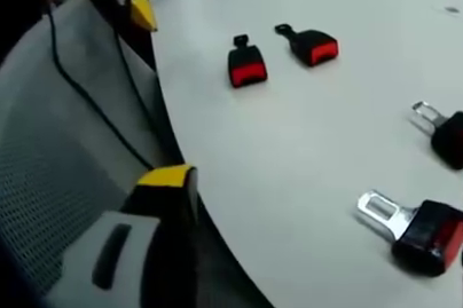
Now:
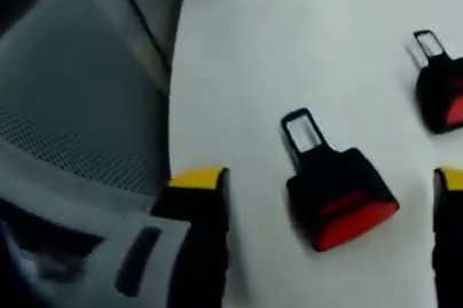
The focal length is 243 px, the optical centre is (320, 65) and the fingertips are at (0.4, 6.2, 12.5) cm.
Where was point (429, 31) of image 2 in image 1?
[421, 102]
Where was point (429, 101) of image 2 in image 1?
[448, 150]
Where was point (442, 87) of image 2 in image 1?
[454, 138]
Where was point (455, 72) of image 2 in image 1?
[456, 125]
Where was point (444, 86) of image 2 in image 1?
[454, 137]
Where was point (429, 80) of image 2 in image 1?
[443, 137]
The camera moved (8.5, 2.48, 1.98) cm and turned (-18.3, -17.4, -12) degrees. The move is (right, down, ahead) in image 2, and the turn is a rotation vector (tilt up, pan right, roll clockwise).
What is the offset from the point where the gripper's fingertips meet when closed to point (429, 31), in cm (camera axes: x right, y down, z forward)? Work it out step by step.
In image 1: (421, 102)
Lens distortion: small
With the camera's turn undone = (421, 102) rotated by (18.3, 17.4, 12) degrees = (517, 56)
Disparity in x = 517 − 429 = 88 px
Pixels from centre = 517 − 320 = 197 px
Depth = (focal length × move right − pixels from centre × move ahead) ÷ disparity = (243 × 8.5 − 197 × 1.98) ÷ 88 = (2065.5 − 390.06) ÷ 88 = 1675.44 ÷ 88 = 19.0 cm
Right of the camera ≈ 9.3 cm
Down from the camera ≈ -2.9 cm
From the fingertips = (right, down, depth) − fingertips = (9.3, -2.9, 19.0) − (0.4, 6.2, 12.5) = (8.9, -9.1, 6.5) cm
Would closing now pinch that exact spot? no
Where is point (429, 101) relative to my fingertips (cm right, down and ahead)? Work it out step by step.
In image 1: (448, 150)
Lens distortion: too large to triangulate
Depth by eye ≈ 14.6 cm
Right of the camera ≈ 7.1 cm
Down from the camera ≈ 2.3 cm
From the fingertips = (right, down, depth) − fingertips = (7.1, 2.3, 14.6) − (0.4, 6.2, 12.5) = (6.7, -3.9, 2.1) cm
Would closing now pinch that exact spot? no
